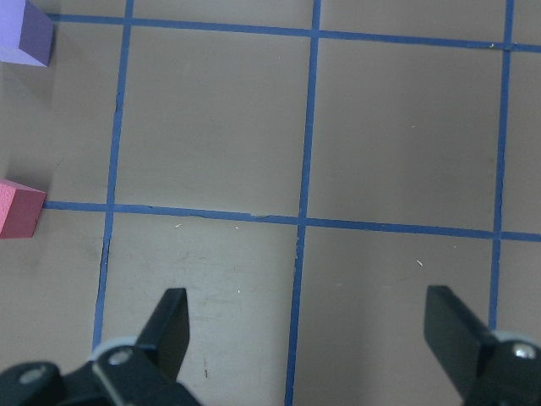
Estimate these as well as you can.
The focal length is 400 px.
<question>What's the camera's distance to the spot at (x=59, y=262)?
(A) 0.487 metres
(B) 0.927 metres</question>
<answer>(A)</answer>
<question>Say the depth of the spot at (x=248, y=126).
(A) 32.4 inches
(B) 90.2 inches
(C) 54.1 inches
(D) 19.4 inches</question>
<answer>(D)</answer>
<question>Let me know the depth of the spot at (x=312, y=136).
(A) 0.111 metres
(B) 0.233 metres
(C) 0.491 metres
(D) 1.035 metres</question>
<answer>(C)</answer>
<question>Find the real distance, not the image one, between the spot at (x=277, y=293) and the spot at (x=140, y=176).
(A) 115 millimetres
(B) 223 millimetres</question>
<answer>(B)</answer>
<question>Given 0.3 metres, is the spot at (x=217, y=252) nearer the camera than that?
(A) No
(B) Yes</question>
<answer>(A)</answer>
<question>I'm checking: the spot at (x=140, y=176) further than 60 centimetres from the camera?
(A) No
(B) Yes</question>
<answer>(A)</answer>
